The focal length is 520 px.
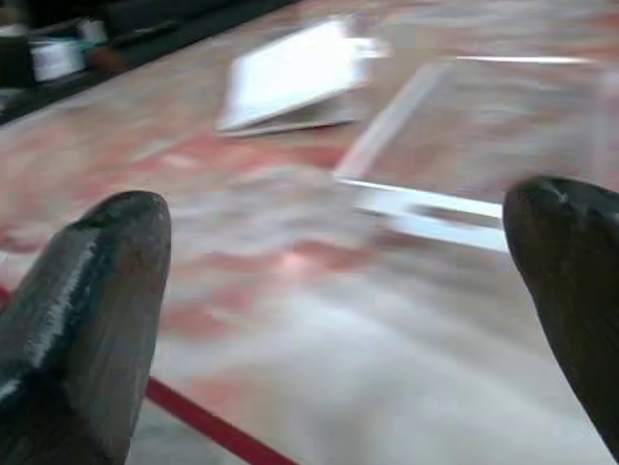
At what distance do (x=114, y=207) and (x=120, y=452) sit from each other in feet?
0.12

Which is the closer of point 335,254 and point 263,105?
point 335,254

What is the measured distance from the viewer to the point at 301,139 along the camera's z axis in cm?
28.2

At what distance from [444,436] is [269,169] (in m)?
0.17

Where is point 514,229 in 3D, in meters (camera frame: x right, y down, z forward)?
(0.038, -0.001, 0.099)

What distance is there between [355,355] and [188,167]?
0.17 meters

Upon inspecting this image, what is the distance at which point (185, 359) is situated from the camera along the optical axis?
165 mm

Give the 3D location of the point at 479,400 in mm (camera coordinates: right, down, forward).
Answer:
(44, 43, 134)

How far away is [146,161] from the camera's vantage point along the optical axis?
0.983ft

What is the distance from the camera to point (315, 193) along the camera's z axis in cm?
23.3

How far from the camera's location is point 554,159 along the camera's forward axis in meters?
0.22

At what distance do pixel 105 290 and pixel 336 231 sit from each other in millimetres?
148

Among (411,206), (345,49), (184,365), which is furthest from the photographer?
(345,49)

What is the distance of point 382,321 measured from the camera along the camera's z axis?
164mm

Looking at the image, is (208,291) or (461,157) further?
(461,157)

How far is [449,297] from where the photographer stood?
168 mm

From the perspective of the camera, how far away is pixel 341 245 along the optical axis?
20.0 cm

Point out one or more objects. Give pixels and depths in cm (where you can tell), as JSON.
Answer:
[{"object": "clear box", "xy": [485, 124]}, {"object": "white packet", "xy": [294, 76], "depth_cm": 30.7}]
